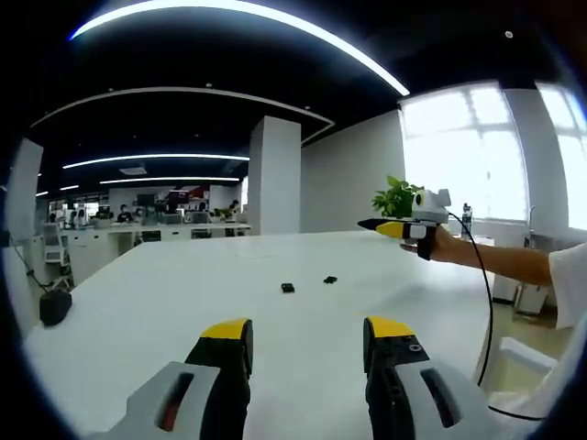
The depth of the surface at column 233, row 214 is 486 cm.
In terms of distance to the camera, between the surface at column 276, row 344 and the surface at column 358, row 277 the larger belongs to the surface at column 358, row 277.
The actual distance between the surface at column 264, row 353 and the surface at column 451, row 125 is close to 280 cm.
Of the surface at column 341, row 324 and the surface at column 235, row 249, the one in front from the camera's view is the surface at column 341, row 324.
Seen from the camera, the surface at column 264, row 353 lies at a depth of 16 cm.
